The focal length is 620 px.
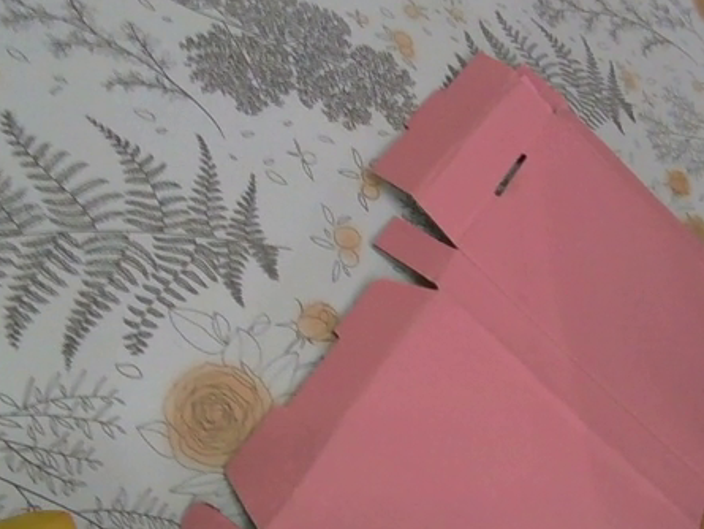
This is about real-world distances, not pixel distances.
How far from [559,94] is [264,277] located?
236mm

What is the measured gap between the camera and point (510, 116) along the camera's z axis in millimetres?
342

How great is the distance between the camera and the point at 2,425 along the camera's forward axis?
0.200 metres

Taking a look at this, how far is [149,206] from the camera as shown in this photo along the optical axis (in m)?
0.251

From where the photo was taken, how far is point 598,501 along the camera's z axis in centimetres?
28.3

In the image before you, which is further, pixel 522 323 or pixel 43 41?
pixel 522 323

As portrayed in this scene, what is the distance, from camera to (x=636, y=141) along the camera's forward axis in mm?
407

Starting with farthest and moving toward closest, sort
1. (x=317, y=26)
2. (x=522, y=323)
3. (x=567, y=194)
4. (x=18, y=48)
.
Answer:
(x=567, y=194) > (x=317, y=26) > (x=522, y=323) > (x=18, y=48)

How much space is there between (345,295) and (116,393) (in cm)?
10.2

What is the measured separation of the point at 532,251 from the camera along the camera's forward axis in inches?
12.74

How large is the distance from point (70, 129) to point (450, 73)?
20.5cm

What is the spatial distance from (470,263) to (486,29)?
16.9 cm

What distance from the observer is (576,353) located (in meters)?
0.313

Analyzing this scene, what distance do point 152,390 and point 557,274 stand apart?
0.215 metres

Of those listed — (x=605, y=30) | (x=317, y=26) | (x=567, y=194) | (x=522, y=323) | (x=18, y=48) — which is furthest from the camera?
(x=605, y=30)

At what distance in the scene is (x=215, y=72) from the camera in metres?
0.290

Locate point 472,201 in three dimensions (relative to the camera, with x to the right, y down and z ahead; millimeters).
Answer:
(61, -31, 312)

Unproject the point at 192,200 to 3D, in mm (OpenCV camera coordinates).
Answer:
(-66, -26, 260)

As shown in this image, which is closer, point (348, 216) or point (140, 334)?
point (140, 334)

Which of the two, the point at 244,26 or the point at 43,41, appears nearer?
the point at 43,41

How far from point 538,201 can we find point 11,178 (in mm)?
252

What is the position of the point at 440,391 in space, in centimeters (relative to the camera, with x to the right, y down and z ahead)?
(4.0, 5.7, 27.0)

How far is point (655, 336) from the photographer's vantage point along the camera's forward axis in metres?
0.343
